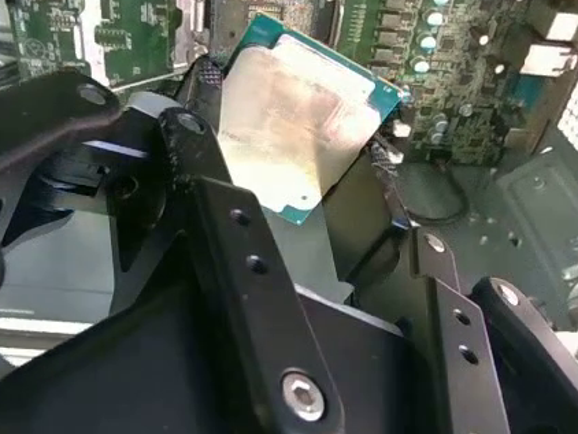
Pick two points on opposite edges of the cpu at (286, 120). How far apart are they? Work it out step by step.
Actual span ≈ 4.2 cm
Endpoints: (222, 82), (354, 161)
Apparent span = √((354 − 222)² + (161 − 82)²) = 154 px
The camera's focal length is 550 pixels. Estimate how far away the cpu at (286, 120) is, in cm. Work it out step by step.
Depth = focal length × actual span ÷ apparent span = 550 × 4.2 ÷ 154 = 15.0 cm
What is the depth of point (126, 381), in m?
0.061
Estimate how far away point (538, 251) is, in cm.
26.0
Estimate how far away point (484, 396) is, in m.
0.077
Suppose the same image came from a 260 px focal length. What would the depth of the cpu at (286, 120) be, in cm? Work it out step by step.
Depth = focal length × actual span ÷ apparent span = 260 × 4.2 ÷ 154 = 7.1 cm
